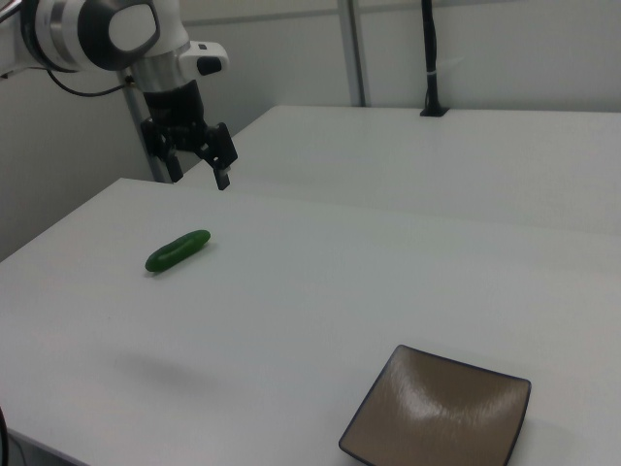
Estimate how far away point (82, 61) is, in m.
0.678
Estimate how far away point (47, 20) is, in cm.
67.0
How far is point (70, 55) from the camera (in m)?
0.677
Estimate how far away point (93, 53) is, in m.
0.664
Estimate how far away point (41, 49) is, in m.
0.694
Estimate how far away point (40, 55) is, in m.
0.704
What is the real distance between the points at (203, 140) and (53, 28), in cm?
24.7
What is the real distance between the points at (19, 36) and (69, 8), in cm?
8.7
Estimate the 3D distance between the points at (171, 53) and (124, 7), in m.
0.102
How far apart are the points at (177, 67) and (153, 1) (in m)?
0.086
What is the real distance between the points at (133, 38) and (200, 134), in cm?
18.2
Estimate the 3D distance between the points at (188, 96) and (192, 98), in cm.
0.8
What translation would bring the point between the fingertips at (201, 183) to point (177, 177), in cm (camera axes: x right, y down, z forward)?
-4.1, -1.0, 1.4
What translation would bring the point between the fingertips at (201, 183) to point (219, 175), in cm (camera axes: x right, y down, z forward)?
3.5, -0.8, -4.2
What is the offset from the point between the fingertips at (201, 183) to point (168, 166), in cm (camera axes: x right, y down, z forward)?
-5.0, -2.5, -0.5
